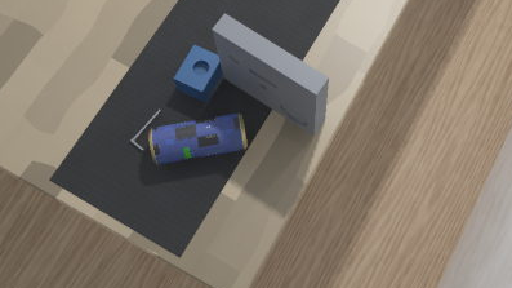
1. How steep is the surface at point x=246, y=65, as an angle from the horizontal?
90 deg
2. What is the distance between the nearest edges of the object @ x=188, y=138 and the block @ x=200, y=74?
1.5 in
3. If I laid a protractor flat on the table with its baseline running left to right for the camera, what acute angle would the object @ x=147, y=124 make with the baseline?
51 deg
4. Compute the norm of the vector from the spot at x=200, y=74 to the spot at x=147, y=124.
4.3 in
